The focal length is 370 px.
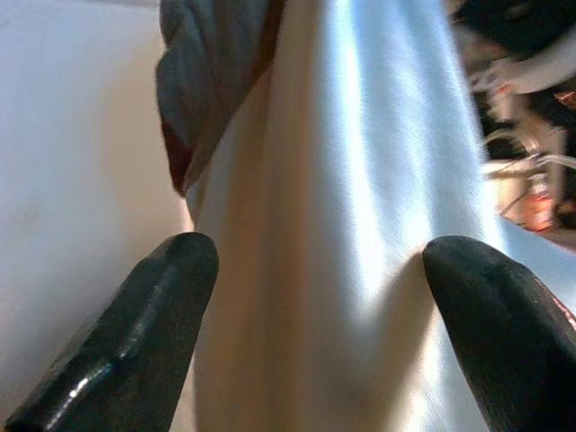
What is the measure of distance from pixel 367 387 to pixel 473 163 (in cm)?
6.9

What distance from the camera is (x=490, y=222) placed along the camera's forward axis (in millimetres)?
105

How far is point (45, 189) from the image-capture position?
0.837 ft

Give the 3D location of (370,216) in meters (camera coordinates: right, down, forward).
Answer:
(0.020, 0.000, 0.094)

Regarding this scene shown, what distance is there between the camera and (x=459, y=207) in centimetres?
10.4

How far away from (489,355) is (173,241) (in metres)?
0.075

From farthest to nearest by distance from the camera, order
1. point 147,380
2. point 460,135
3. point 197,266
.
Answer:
1. point 460,135
2. point 197,266
3. point 147,380

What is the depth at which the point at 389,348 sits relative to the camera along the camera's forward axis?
0.090 m

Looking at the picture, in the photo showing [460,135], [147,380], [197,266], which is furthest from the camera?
[460,135]

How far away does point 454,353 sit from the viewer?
3.73 inches

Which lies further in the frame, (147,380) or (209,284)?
(209,284)

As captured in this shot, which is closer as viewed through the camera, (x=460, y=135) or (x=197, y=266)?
(x=197, y=266)

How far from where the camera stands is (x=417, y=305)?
9.4 centimetres

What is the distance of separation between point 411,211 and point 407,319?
29mm

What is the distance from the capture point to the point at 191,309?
3.13 inches

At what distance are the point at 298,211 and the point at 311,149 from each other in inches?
0.63

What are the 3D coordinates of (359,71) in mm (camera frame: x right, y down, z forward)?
(19, -39, 99)

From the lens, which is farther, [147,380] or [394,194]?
[394,194]

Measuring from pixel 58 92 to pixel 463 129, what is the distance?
257 millimetres

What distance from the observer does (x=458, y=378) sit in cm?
9.4

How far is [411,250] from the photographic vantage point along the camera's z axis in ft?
0.318

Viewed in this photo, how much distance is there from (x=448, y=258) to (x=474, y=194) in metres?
0.028

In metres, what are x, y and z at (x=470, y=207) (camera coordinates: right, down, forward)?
(0.052, -0.002, 0.105)
